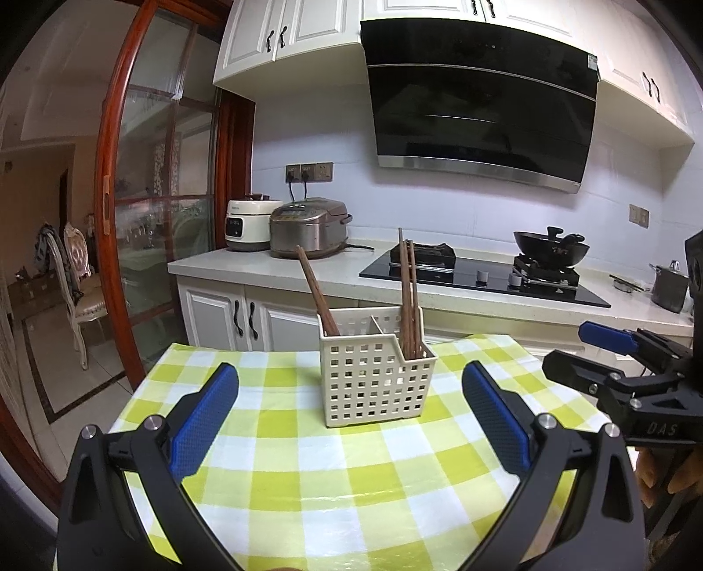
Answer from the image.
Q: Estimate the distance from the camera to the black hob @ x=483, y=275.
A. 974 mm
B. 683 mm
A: B
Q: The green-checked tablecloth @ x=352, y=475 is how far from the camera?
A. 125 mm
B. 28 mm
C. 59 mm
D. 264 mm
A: D
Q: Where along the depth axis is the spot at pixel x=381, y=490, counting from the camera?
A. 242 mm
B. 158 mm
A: A
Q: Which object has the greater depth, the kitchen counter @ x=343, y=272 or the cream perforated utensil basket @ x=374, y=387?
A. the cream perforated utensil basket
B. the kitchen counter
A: B
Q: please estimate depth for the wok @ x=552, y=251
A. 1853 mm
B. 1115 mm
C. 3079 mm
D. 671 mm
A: D
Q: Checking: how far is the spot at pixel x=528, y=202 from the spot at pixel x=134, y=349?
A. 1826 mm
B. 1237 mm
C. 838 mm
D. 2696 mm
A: A
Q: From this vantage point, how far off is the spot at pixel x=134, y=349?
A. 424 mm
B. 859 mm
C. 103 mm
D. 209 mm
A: B
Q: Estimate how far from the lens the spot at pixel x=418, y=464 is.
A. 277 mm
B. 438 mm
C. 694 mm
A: A
